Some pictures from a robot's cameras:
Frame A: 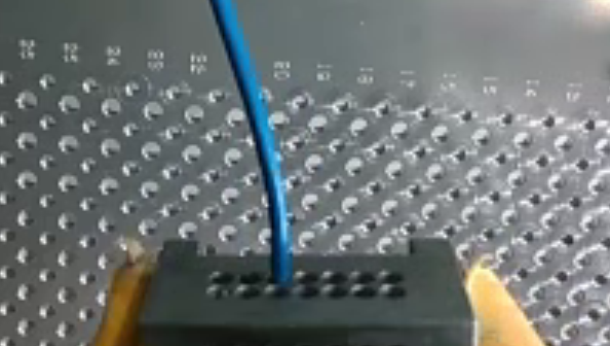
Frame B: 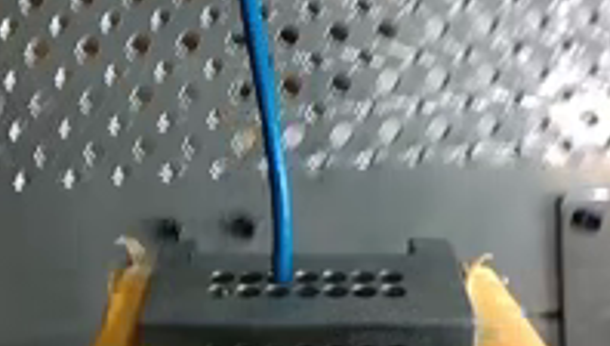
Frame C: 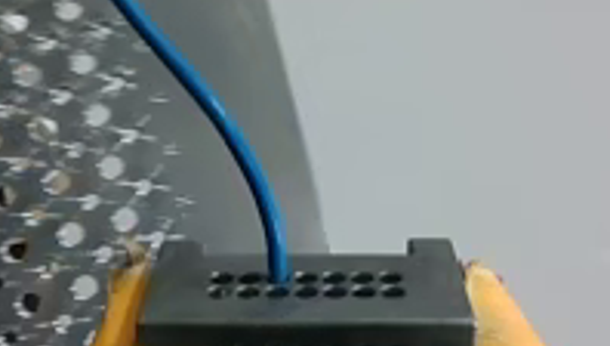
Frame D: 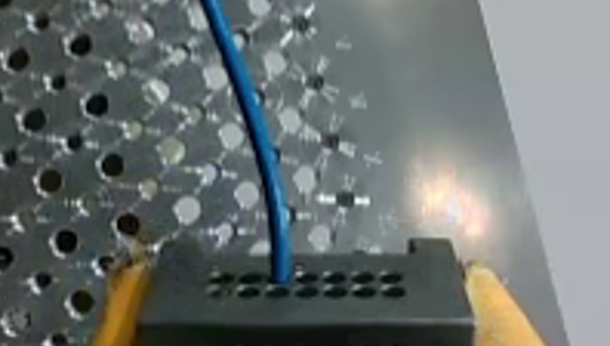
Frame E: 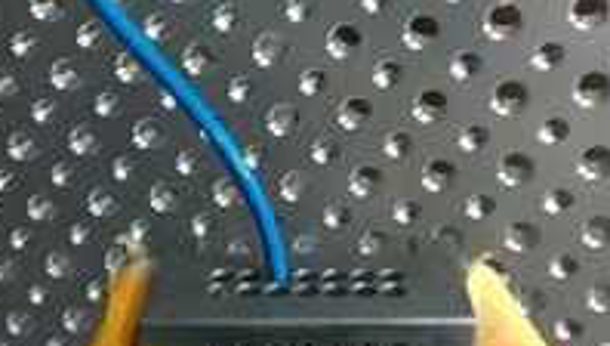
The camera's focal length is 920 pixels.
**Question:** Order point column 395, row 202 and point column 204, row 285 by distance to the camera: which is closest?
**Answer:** point column 204, row 285

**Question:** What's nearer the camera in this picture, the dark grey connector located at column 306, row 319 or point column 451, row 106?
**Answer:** dark grey connector located at column 306, row 319

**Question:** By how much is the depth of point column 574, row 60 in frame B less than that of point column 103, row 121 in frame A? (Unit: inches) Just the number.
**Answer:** 2.7

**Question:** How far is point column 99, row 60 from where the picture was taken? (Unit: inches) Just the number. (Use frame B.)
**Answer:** 14.5

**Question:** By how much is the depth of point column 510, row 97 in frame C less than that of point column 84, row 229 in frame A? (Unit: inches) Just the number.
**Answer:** 3.3

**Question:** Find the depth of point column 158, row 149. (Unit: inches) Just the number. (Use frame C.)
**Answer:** 13.4

